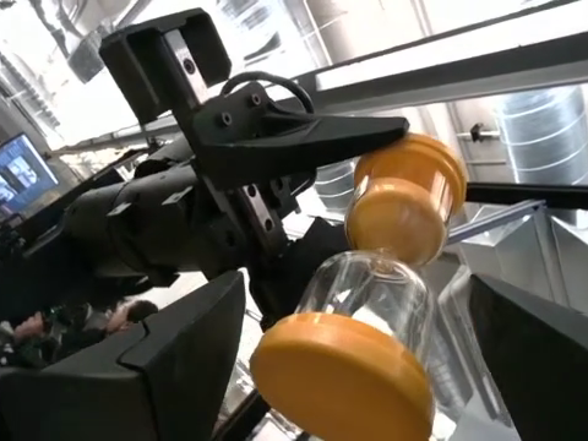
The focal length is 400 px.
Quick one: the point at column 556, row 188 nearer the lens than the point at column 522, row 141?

yes

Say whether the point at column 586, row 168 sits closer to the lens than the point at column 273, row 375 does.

no

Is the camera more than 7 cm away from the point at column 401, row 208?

yes

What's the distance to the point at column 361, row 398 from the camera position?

8.4 cm

